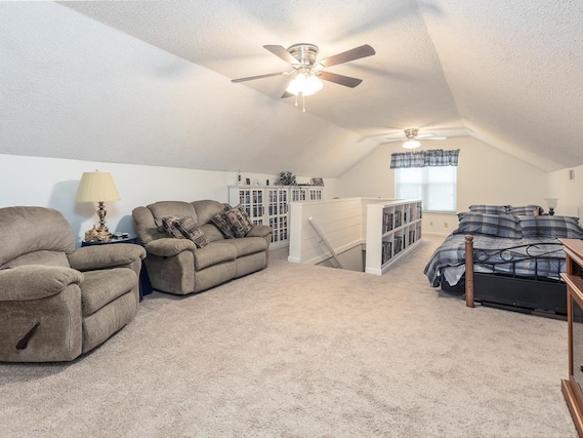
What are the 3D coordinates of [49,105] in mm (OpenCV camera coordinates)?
(-2113, -992, 2890)

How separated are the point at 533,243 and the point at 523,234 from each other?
28.7 inches

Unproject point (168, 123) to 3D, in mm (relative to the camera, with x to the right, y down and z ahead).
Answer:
(-1434, -1108, 3897)

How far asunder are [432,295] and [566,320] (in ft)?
3.44

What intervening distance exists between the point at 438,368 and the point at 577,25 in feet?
6.14

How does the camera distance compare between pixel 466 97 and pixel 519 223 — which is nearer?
pixel 466 97

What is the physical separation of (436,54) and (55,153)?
12.3ft

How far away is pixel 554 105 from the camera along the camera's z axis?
2531 mm

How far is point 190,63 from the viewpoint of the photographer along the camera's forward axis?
3.19 m

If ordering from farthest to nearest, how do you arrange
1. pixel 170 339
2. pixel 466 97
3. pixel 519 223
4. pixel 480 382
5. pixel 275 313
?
1. pixel 519 223
2. pixel 466 97
3. pixel 275 313
4. pixel 170 339
5. pixel 480 382

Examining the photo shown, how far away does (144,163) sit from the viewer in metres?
4.32

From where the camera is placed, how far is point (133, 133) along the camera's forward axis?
3745 millimetres

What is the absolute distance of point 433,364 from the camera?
2155 mm

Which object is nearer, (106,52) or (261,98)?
(106,52)

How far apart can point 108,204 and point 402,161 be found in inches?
251

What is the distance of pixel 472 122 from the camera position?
5.15 metres

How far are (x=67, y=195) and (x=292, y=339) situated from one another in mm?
2857

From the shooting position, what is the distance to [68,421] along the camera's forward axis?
160cm

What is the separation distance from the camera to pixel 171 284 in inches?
133

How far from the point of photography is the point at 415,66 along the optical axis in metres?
3.18

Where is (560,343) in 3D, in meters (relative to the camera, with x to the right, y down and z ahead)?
(1.89, 0.87, 2.44)

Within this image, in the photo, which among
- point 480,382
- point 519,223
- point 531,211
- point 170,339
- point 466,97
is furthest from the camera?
point 531,211
